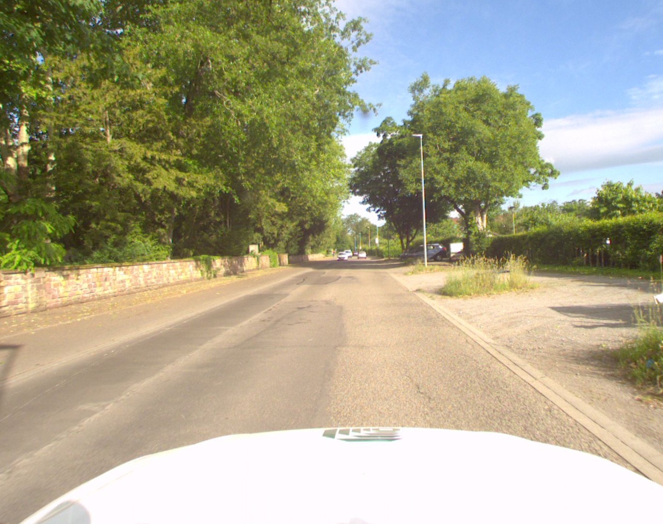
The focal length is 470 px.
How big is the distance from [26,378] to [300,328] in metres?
4.44

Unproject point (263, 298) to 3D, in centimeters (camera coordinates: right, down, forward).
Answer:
(-216, 117, 1571)

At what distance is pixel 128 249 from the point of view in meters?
19.2

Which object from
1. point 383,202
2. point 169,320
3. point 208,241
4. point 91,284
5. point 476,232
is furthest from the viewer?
point 383,202

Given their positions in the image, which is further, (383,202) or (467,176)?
(383,202)

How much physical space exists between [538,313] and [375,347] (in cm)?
396

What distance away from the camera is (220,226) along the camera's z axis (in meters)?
39.5

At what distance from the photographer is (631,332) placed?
5.51 metres

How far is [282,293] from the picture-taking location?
17613 mm

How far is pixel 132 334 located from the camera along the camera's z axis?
911 centimetres

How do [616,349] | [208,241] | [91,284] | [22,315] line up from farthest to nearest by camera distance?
[208,241]
[91,284]
[22,315]
[616,349]

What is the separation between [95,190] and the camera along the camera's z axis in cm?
2088

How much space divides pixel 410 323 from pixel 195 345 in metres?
4.14

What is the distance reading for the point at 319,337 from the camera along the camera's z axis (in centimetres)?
847

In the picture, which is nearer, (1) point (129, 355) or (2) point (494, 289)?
(1) point (129, 355)

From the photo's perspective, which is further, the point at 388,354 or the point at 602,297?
the point at 602,297

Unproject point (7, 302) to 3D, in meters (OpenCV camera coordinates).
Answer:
(-8.23, 1.00, 12.63)

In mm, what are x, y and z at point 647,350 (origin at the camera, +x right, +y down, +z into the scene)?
(3693, 1023, 5379)

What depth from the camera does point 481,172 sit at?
29761mm

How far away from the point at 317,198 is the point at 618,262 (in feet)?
132

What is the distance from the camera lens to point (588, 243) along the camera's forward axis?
19928 mm

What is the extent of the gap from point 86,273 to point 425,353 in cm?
1321

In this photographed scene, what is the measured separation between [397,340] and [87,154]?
1879 centimetres
